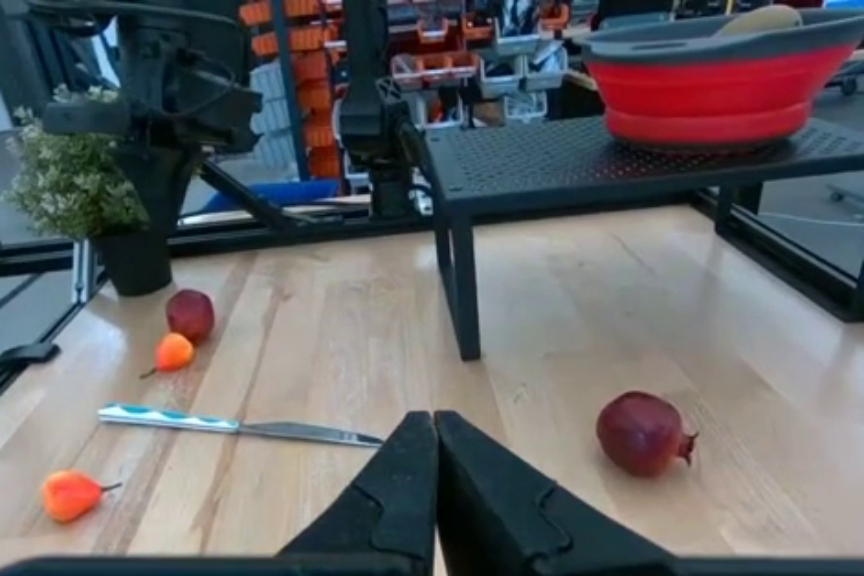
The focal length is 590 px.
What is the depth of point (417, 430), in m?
0.096
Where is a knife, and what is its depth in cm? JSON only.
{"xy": [118, 413], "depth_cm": 45.4}
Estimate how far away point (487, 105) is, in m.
2.333
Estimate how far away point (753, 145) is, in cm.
41.7
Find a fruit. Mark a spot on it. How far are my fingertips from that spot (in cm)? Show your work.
Where the fingertips would meet: pixel (429, 434), depth ≈ 10.9 cm
Fruit: pixel (72, 494), depth ≈ 36.5 cm
Ahead = object depth − fingertip depth = 36.5 − 10.9 = 25.6 cm
Right of the fingertips ≈ -19.7 cm
Down from the fingertips ≈ 8.2 cm
Total distance = √(ahead² + right² + down²) = √(25.6² + (-19.7)² + 8.2²) = 33.3 cm
